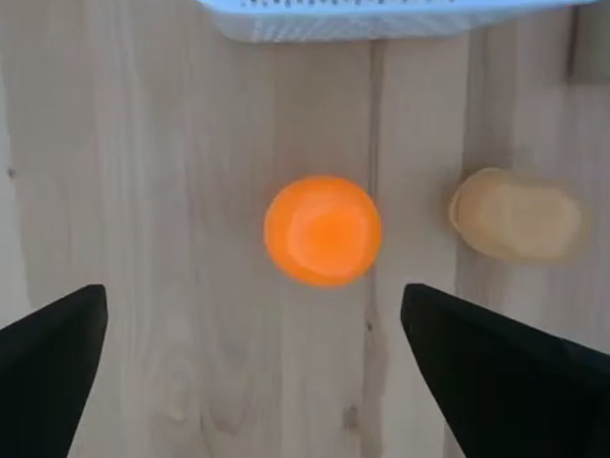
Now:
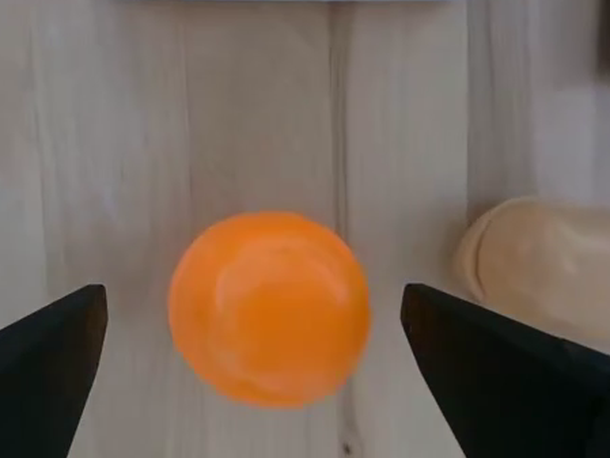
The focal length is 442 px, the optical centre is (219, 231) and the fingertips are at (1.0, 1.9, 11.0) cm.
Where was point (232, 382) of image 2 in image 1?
[298, 267]
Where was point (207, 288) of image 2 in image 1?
[287, 218]
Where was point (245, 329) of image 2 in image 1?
[308, 240]
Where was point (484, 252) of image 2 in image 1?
[462, 201]
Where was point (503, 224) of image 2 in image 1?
[474, 186]
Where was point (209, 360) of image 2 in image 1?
[288, 256]
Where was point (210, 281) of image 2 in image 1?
[289, 214]
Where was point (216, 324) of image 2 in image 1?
[290, 238]
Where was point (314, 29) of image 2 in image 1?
[360, 56]
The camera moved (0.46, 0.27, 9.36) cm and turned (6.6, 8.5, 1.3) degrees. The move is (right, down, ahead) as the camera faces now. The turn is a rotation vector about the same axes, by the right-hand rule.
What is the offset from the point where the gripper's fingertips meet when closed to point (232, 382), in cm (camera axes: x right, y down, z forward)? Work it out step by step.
Match in image 1: (298, 267)
Lens distortion: small
With the camera's turn undone = (298, 267) rotated by (-6.6, -8.5, -1.3) degrees = (234, 317)
Shift in y = 317 - 382 = -65 px
Pixels from centre = 317 - 231 = 86 px
Depth = (focal length × move down - pixels from centre × move ahead) / shift = (442 × 0.27 - 86 × 9.36) / (-65) = (119.34 - 804.96) / (-65) = -685.62 / (-65) = 10.5 cm
Right of the camera = (x - centre x) × depth / focal length = (232 - 219) × 10.5 / 442 = 0.3 cm
Down from the camera = (y - centre y) × depth / focal length = (382 - 231) × 10.5 / 442 = 3.6 cm
From the fingertips = (right, down, depth) - fingertips = (0.3, 3.6, 10.5) - (1.0, 1.9, 11.0) = (-0.7, 1.7, -0.5) cm
Would the fingertips close on that exact spot? maybe
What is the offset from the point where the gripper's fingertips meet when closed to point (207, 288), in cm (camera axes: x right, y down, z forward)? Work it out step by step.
Match in image 1: (287, 218)
Lens distortion: small
With the camera's turn undone = (287, 218) rotated by (-6.6, -8.5, -1.3) degrees = (221, 268)
Shift in y = 268 - 288 = -20 px
Pixels from centre = 268 - 231 = 37 px
Depth = (focal length × move down - pixels from centre × move ahead) / shift = (442 × 0.27 - 37 × 9.36) / (-20) = (119.34 - 346.32) / (-20) = -226.98 / (-20) = 11.3 cm
Right of the camera = (x - centre x) × depth / focal length = (207 - 219) × 11.3 / 442 = -0.3 cm
Down from the camera = (y - centre y) × depth / focal length = (288 - 231) × 11.3 / 442 = 1.5 cm
From the fingertips = (right, down, depth) - fingertips = (-0.3, 1.5, 11.3) - (1.0, 1.9, 11.0) = (-1.3, -0.4, 0.3) cm
Would the fingertips close on that exact spot? yes
